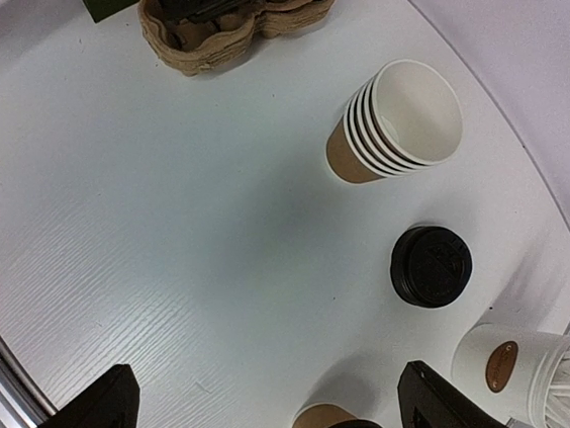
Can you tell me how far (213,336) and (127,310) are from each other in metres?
0.089

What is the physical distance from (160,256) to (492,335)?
0.387m

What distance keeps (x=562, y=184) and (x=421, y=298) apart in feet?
1.241

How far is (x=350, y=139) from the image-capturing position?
28.5 cm

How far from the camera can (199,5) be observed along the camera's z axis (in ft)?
0.737

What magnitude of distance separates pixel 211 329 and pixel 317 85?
29.3 centimetres

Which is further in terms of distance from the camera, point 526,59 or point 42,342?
point 526,59

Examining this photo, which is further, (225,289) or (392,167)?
(225,289)

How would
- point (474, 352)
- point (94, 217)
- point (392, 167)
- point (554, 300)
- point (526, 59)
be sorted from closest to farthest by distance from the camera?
point (392, 167) → point (94, 217) → point (474, 352) → point (526, 59) → point (554, 300)

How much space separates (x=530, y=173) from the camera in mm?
455

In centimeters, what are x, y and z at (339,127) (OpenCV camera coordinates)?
(5.1, -8.0, 31.6)

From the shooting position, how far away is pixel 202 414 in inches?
12.16

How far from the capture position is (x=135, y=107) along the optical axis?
0.337m

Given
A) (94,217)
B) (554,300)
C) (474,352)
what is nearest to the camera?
(94,217)

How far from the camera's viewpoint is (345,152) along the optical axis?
0.306 metres

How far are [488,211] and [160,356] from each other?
44.1 cm

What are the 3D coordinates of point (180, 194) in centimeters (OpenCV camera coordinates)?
(-10.4, -1.9, 33.6)

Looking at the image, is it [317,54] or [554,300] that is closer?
[317,54]

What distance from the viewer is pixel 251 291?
13.33 inches

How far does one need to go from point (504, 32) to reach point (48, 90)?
60.6 centimetres

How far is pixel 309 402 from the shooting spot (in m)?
0.335

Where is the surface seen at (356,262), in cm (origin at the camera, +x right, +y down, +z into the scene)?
(7.7, 5.2, 36.8)

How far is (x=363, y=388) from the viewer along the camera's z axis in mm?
350
